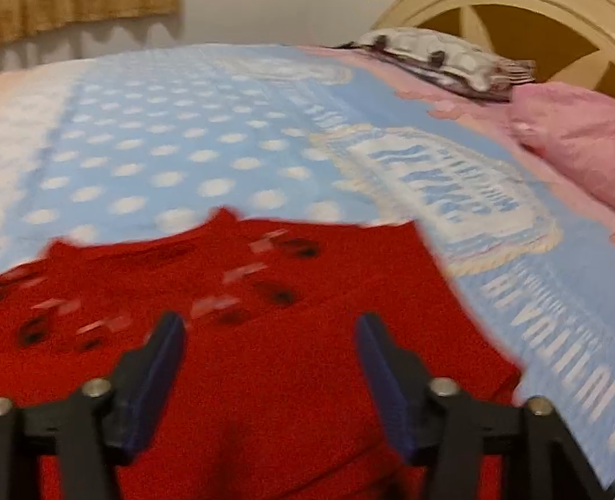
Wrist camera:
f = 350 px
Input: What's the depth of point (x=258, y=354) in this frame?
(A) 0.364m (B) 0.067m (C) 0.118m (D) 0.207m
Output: D
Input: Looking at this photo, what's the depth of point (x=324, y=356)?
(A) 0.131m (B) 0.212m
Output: B
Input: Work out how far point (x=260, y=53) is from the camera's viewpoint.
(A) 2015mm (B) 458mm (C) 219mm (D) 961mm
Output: D
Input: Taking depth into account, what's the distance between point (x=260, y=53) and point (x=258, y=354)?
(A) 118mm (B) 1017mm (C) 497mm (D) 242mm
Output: B
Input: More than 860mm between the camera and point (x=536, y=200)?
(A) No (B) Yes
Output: A
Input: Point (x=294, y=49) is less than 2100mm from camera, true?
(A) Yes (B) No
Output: A
